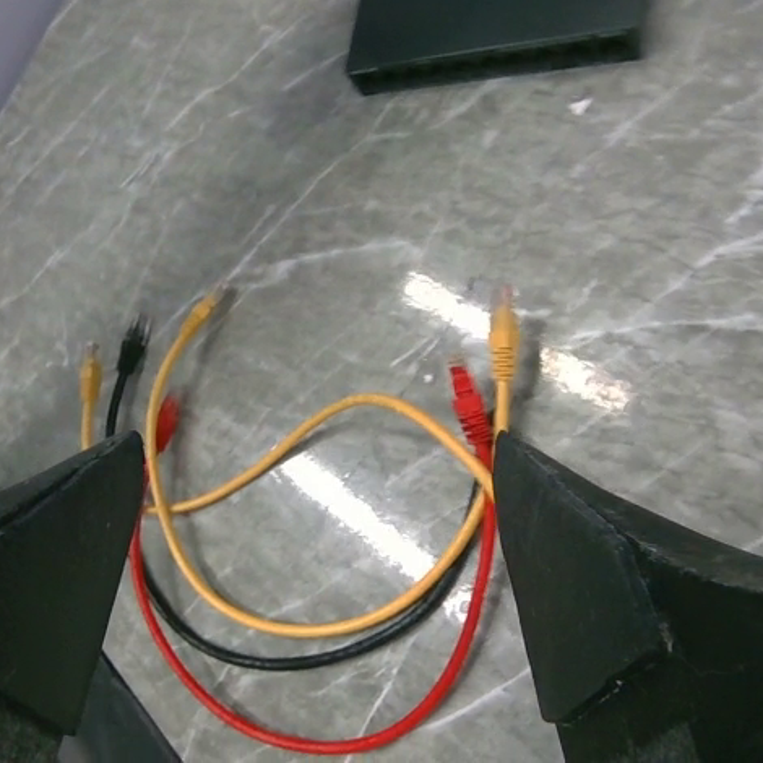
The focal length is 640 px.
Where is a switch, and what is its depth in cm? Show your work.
Location: (495, 23)
Edge pixels: (351, 39), (643, 39)
Apparent size = 643 − 351 = 292 px
Actual size ≈ 15.9 cm
Distance = focal length × actual size / apparent size = 640 × 15.9 / 292 = 34.8 cm
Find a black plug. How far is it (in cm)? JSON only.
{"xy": [135, 343], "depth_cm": 43.1}
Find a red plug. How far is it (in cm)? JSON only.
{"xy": [468, 409], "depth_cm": 28.9}
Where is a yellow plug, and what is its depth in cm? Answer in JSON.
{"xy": [504, 333], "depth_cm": 28.8}
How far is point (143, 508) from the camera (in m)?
0.390
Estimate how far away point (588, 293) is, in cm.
30.4
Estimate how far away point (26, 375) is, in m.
0.493
